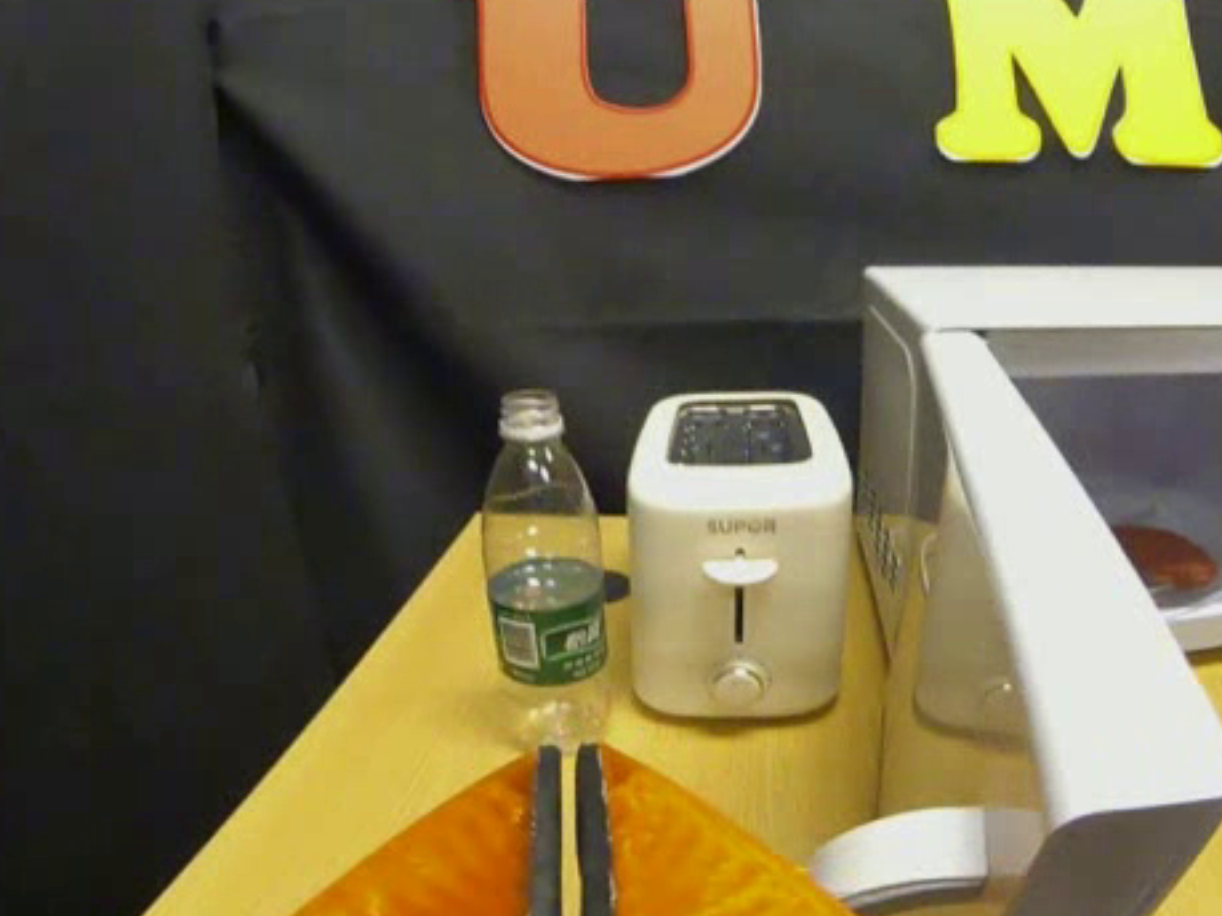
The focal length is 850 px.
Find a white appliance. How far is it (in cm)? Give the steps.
Position in the image: (738, 475)
Edges: (632, 555), (850, 555)
Apparent size = 850 − 632 = 218 px
Physical size ≈ 11.0 cm
Depth = focal length × physical size / apparent size = 850 × 11.0 / 218 = 42.9 cm
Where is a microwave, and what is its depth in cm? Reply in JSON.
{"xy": [1175, 440], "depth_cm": 52.9}
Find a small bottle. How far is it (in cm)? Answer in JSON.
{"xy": [536, 493], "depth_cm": 38.3}
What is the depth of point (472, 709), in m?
0.453
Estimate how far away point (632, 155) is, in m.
0.749
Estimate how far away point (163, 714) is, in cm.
66.3
